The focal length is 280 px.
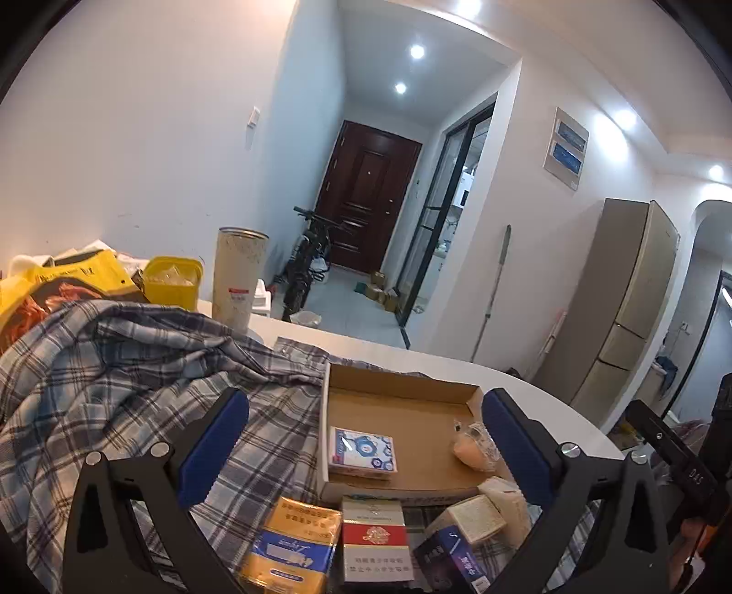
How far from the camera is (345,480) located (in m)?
0.243

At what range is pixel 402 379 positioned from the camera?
15.07 inches

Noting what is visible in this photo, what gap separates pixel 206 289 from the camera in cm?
118.9

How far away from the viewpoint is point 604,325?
1.268 m

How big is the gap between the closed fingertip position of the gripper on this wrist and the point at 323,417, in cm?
16.1

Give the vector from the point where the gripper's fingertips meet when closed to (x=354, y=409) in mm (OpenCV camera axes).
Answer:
(-14, 96, 218)

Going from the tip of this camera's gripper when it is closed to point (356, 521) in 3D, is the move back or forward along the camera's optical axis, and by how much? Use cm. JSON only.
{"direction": "forward", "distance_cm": 5.4}

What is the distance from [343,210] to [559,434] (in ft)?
12.906

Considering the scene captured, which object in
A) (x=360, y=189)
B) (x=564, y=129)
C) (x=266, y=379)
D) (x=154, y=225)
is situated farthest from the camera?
(x=360, y=189)

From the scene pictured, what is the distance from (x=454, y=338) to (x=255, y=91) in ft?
5.607

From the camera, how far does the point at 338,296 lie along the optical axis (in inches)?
120.84

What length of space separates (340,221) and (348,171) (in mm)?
762

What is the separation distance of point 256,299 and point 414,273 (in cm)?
180.6

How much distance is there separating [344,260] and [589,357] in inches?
136.29

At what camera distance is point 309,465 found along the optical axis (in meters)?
0.245

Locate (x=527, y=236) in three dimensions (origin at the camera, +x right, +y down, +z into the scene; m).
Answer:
(0.975, -0.436, 1.457)

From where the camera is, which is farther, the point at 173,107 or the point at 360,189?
the point at 360,189

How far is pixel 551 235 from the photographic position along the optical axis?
1454 millimetres

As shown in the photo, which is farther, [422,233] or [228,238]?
[422,233]

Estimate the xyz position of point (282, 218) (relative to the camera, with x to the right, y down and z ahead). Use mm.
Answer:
(-731, -796, 2325)

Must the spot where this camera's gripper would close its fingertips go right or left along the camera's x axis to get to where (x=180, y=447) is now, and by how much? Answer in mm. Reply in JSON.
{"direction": "left", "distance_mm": 55}

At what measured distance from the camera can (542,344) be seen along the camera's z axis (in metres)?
1.721

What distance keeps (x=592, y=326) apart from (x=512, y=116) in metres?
1.393

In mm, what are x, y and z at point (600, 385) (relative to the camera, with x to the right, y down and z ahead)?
(1517, 498, 1297)

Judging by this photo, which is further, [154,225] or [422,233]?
[422,233]

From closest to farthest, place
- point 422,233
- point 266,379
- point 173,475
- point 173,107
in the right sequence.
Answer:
1. point 173,475
2. point 266,379
3. point 173,107
4. point 422,233

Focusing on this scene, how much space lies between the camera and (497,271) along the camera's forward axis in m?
1.525
